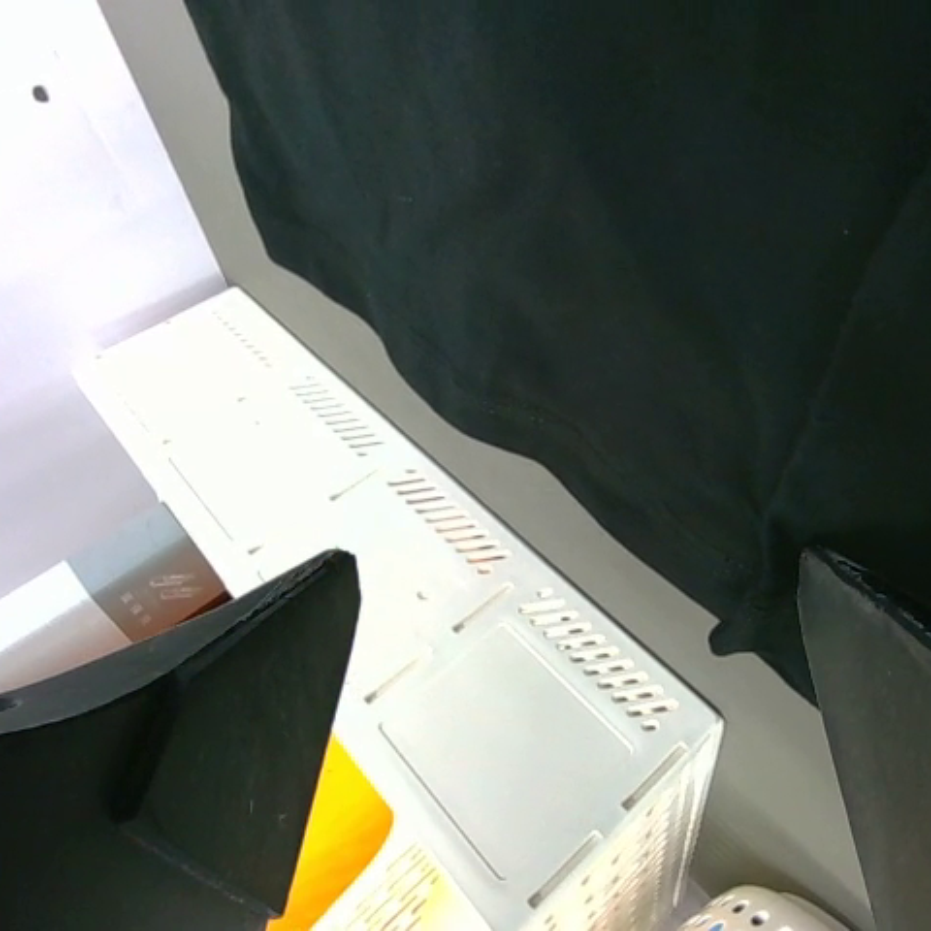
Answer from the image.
Sideways, where's the black cloth at column 796, row 276 compared to the fingertips? A rough figure will do. Answer in a sentence.
Centering the tool tip on the black cloth at column 796, row 276 calls for a sideways translation of 3 cm to the right.

